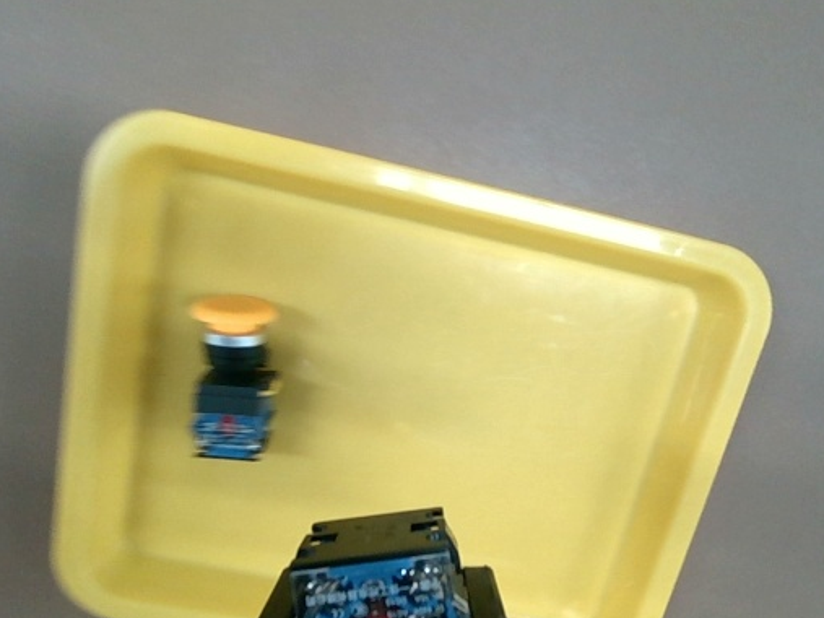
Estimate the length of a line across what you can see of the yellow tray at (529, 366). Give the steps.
Physical size ≈ 33.4 cm
Opposite edges: (70, 348), (706, 497)
Size in the image = √((706 − 70)² + (497 − 348)²) = 653 px
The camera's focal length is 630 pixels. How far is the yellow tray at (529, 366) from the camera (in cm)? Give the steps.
Distance from the camera = focal length × physical size / size in the image = 630 × 33.4 / 653 = 32.2 cm
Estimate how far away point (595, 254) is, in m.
0.32
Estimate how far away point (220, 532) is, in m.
0.36
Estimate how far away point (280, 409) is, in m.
0.34
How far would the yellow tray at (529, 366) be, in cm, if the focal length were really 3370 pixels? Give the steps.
Distance from the camera = focal length × physical size / size in the image = 3370 × 33.4 / 653 = 172.4 cm
